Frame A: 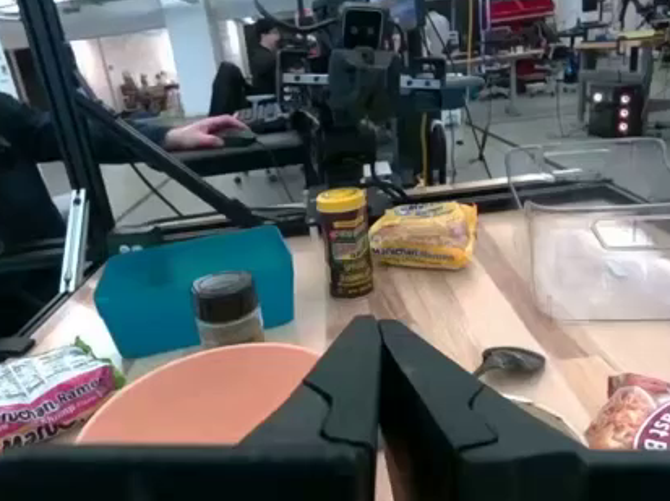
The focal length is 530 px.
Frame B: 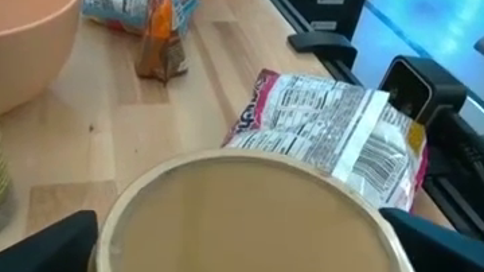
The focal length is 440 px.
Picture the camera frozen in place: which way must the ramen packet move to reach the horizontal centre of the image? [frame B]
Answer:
Left
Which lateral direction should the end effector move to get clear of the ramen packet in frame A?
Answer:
Left
